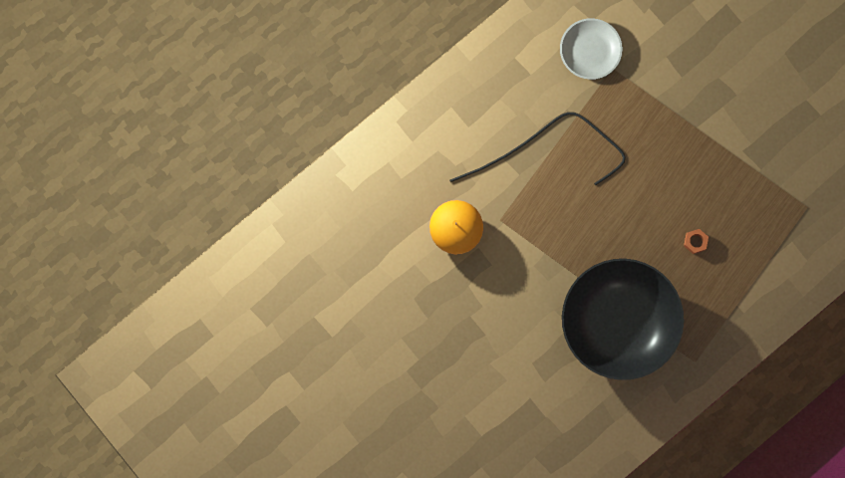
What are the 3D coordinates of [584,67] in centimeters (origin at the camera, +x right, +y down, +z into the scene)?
(24.6, -26.1, 270.2)

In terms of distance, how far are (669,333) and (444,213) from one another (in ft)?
1.23

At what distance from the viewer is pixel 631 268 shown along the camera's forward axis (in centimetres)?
263.0

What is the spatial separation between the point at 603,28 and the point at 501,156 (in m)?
0.25

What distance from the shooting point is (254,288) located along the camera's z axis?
268.1 centimetres

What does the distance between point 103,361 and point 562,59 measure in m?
0.83

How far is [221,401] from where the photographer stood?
8.730 feet

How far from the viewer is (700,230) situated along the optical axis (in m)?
2.65

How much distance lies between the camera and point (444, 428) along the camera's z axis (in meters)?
2.65

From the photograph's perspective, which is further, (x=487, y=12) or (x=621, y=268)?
(x=487, y=12)

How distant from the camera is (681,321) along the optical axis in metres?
2.60

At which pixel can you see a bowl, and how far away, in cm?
[591,48], 270.5 cm

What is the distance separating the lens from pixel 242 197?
11.966 ft

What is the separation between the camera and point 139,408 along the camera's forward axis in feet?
8.74

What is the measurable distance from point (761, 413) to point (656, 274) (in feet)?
3.44

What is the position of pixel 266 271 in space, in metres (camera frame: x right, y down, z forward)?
(-0.235, 0.049, 2.683)

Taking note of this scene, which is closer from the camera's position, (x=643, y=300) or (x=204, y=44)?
(x=643, y=300)
